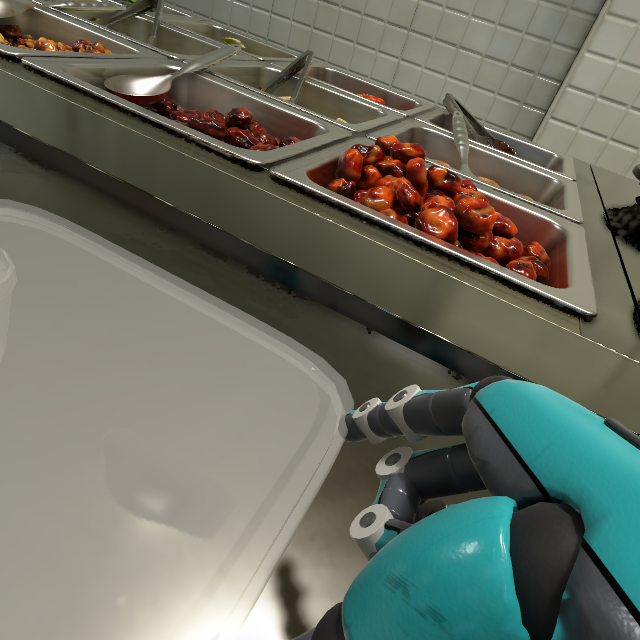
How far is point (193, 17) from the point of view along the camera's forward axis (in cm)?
118.9

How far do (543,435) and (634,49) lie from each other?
5.810ft

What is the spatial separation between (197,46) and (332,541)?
1061 millimetres

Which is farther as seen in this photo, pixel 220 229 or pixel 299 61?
pixel 299 61

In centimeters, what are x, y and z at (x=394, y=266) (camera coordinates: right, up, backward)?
(5.9, 4.2, -35.4)

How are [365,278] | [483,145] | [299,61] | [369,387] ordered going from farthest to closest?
[299,61] → [483,145] → [365,278] → [369,387]

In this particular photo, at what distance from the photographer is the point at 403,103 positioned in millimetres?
1090

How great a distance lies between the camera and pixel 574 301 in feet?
1.248

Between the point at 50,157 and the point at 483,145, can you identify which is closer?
the point at 50,157

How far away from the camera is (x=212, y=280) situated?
0.297 m

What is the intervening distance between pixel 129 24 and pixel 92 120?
0.728 meters

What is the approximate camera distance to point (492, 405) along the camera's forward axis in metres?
0.076

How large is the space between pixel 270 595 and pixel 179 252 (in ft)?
0.746

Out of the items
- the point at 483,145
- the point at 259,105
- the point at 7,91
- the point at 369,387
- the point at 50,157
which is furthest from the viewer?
the point at 483,145

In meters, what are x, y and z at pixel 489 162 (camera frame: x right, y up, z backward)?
(0.310, 0.288, -0.817)

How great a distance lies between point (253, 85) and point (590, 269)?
0.726m

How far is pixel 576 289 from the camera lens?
40.3cm

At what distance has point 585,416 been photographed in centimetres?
6.7

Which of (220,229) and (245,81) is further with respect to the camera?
(245,81)

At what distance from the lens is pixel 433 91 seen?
176.4 centimetres

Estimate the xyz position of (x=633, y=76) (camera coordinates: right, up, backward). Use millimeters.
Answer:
(958, 744, -1366)

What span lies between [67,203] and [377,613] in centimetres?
35.2

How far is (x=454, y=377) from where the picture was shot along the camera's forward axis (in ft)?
0.930
